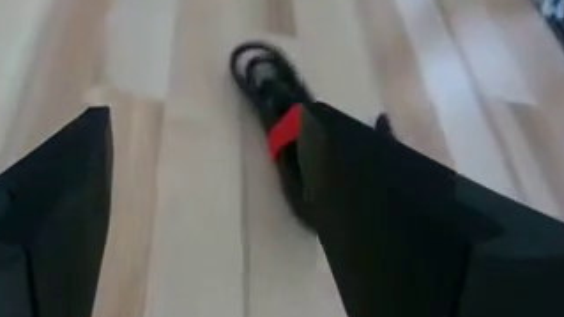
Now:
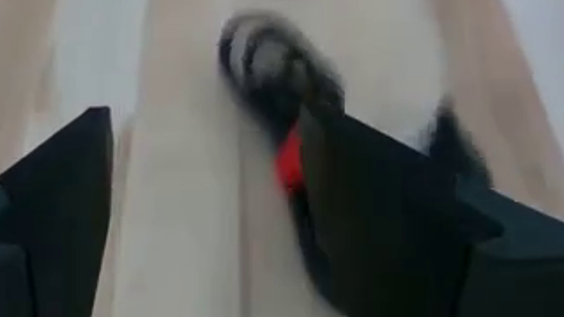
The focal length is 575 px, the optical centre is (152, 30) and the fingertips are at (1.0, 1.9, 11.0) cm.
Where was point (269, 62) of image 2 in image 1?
[266, 73]
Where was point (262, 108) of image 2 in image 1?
[257, 103]
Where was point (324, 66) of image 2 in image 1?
[303, 84]
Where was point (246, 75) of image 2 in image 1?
[248, 81]
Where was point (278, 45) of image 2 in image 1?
[273, 63]
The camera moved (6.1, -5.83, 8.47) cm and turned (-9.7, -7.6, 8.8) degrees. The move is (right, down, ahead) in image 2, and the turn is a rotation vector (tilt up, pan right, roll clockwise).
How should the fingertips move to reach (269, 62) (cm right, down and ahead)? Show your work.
Match in image 1: (266, 73)
Lens distortion: small
Without the rotation = (266, 73) rotated by (9.7, 7.6, -8.8) degrees = (346, -49)
Parallax in y = -49 - 62 = -111 px
Pixels from centre = -49 - 30 = -79 px
Depth = (focal length × move down - pixels from centre × move ahead) / parallax = (575 × (-5.83) - (-79) × 8.47) / (-111) = (-3352.25 - (-669.13)) / (-111) = -2683.12 / (-111) = 24.2 cm
Right of the camera = (x - centre x) × depth / focal length = (269 - 152) × 24.2 / 575 = 4.9 cm
Down from the camera = (y - centre y) × depth / focal length = (62 - 30) × 24.2 / 575 = 1.3 cm
Offset = (right, down, depth) - fingertips = (4.9, 1.3, 24.2) - (1.0, 1.9, 11.0) = (3.9, -0.6, 13.2) cm
Between the fingers? no
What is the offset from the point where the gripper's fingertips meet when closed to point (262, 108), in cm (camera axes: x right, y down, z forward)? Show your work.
Match in image 1: (257, 103)
Lens distortion: small
Without the rotation = (257, 103) rotated by (9.7, 7.6, -8.8) degrees = (340, -17)
Parallax in y = -17 - 108 = -125 px
Pixels from centre = -17 - 30 = -47 px
Depth = (focal length × move down - pixels from centre × move ahead) / parallax = (575 × (-5.83) - (-47) × 8.47) / (-125) = (-3352.25 - (-398.09)) / (-125) = -2954.16 / (-125) = 23.6 cm
Right of the camera = (x - centre x) × depth / focal length = (262 - 152) × 23.6 / 575 = 4.5 cm
Down from the camera = (y - centre y) × depth / focal length = (108 - 30) × 23.6 / 575 = 3.2 cm
Offset = (right, down, depth) - fingertips = (4.5, 3.2, 23.6) - (1.0, 1.9, 11.0) = (3.5, 1.3, 12.6) cm
Between the fingers? no
